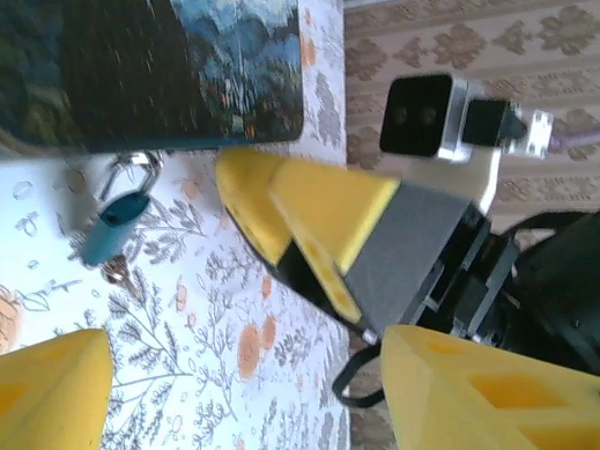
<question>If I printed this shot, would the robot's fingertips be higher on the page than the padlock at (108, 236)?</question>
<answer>no</answer>
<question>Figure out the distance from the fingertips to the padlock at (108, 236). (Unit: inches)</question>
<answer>3.4 inches</answer>
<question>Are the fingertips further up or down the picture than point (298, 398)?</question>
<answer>up</answer>
